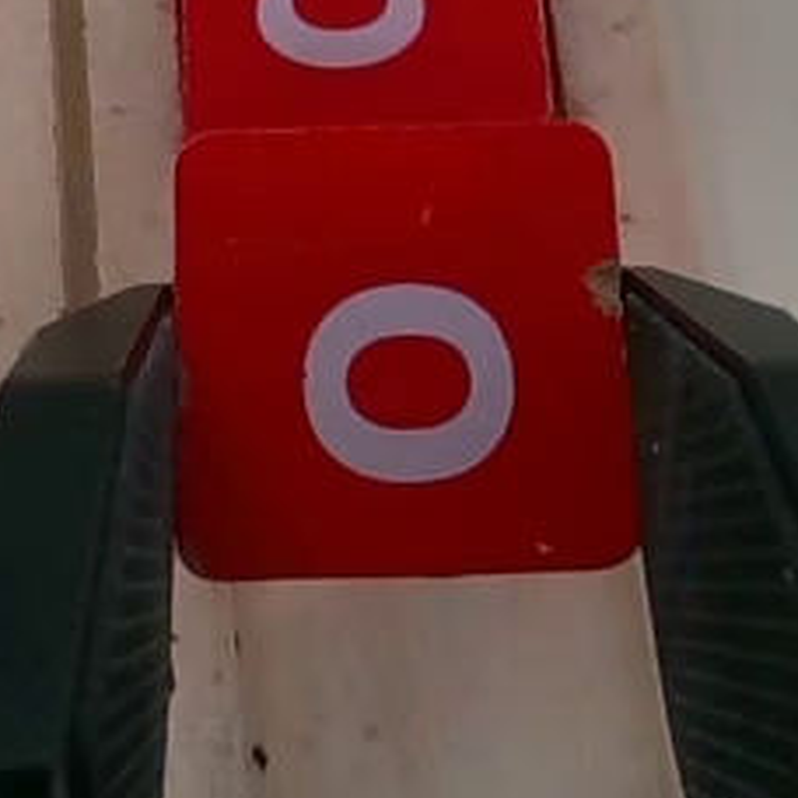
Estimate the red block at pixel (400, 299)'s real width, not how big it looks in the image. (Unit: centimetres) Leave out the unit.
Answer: 3.0
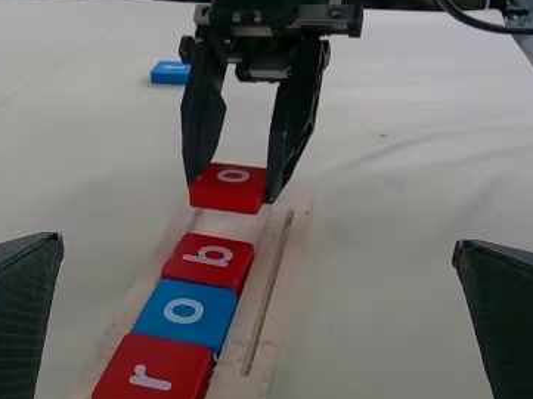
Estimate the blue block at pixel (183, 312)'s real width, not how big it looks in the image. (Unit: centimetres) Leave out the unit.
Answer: 2.9
